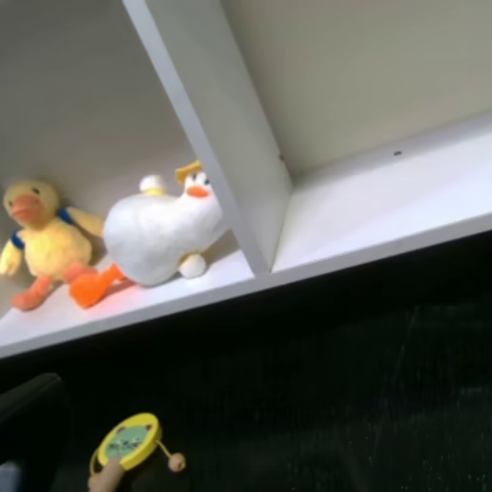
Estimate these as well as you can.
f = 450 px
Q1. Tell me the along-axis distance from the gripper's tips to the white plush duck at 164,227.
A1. About 9.6 in.

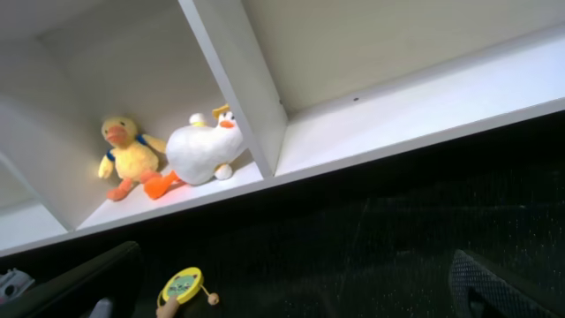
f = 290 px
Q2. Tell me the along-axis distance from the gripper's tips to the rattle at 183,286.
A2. About 6.2 in.

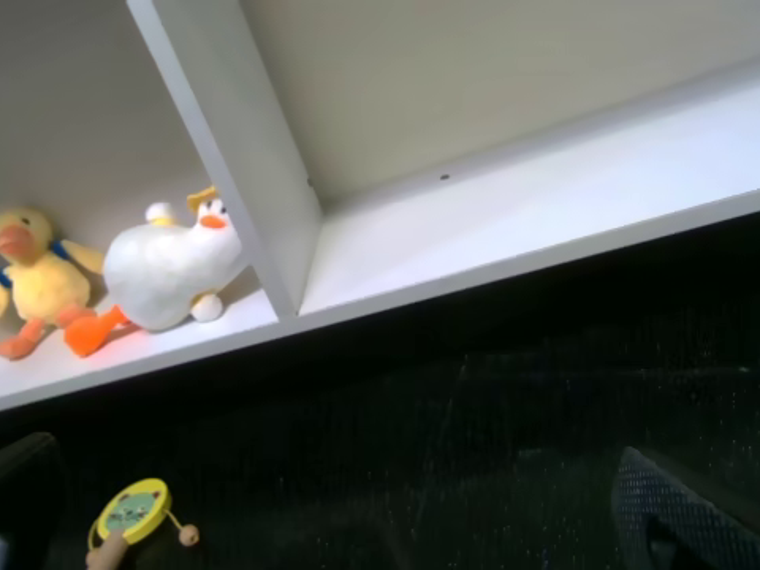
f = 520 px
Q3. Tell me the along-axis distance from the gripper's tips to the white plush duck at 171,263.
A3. About 9.6 in.

